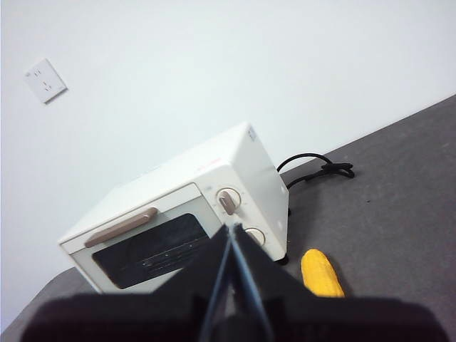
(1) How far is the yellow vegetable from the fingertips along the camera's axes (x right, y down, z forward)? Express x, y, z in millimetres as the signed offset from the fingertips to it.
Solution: (108, 108, 276)
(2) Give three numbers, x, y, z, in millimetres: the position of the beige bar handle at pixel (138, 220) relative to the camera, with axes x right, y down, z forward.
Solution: (-141, 75, 477)
